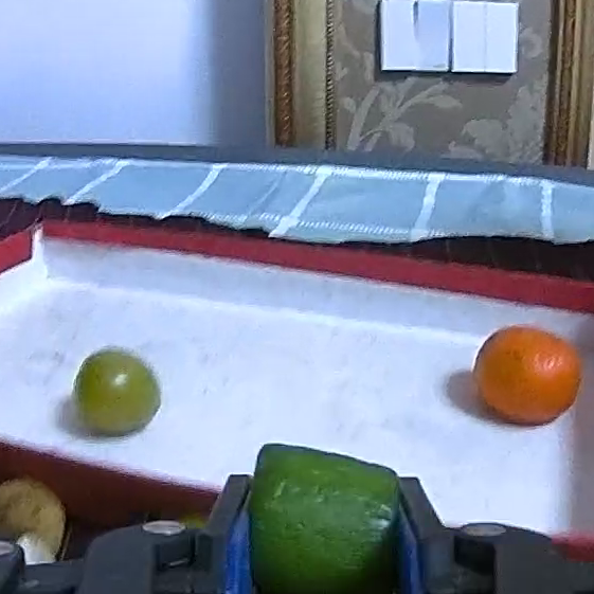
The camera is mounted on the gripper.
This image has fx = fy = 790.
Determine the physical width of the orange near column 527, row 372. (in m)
0.043
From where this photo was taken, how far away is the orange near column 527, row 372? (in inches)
11.9
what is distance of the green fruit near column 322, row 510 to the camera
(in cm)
12.3
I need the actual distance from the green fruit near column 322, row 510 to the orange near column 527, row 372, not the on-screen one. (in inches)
7.7
